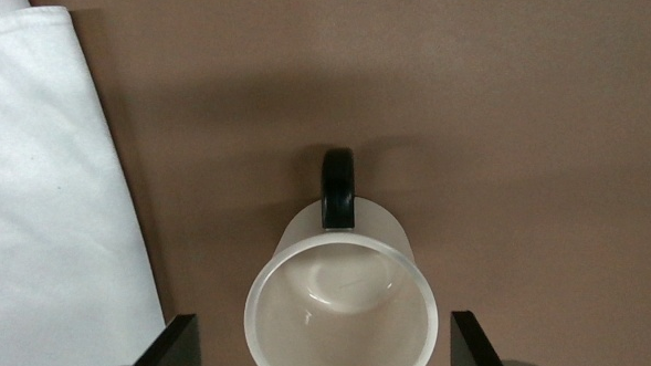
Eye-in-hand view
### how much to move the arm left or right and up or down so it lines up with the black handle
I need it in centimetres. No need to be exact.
right 0 cm, up 5 cm

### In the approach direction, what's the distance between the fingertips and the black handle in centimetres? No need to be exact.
~7 cm

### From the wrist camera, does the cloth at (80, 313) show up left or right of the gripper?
left

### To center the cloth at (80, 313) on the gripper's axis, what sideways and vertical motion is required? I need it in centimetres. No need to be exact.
left 18 cm, down 6 cm

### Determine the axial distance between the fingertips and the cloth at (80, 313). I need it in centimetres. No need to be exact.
~13 cm

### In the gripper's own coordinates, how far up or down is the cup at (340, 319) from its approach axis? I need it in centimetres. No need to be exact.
down 6 cm

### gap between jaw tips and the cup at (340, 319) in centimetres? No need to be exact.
~13 cm

